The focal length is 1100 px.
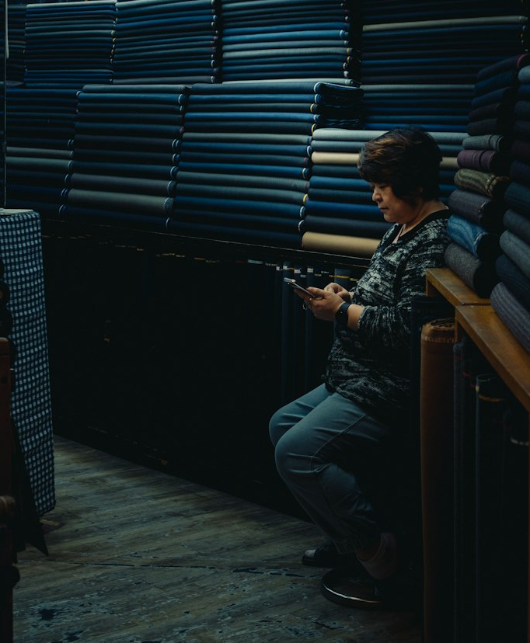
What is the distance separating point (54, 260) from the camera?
16.1 ft

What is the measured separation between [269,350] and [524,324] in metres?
2.41

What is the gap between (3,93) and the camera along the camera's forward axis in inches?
149

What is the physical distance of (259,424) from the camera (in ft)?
13.3

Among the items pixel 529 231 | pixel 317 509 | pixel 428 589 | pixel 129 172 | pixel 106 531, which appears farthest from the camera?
pixel 129 172

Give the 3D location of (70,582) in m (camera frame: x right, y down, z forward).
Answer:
(-0.58, 0.79, 3.33)

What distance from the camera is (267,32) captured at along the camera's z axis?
397 cm

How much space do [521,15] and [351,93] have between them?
0.65 m

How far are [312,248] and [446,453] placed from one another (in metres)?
1.42

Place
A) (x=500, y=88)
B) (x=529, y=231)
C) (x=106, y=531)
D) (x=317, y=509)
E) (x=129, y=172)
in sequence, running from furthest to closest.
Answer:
(x=129, y=172) → (x=106, y=531) → (x=317, y=509) → (x=500, y=88) → (x=529, y=231)

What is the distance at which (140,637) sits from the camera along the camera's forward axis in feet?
9.65

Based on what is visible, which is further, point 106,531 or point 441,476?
point 106,531

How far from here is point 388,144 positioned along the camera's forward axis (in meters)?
3.13

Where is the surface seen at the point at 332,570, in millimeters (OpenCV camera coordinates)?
(206, 752, 3315)

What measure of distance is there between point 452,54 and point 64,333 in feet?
7.45

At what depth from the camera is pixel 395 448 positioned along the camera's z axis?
3156 mm

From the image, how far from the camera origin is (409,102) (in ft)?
11.7

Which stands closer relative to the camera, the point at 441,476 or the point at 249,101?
the point at 441,476

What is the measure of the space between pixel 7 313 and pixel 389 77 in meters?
1.52

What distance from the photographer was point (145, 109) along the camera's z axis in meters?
4.44

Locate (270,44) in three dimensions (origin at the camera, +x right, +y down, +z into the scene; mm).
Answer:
(19, -1003, 3972)

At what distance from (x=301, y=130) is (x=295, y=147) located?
0.07 metres

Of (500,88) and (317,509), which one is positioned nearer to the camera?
(500,88)
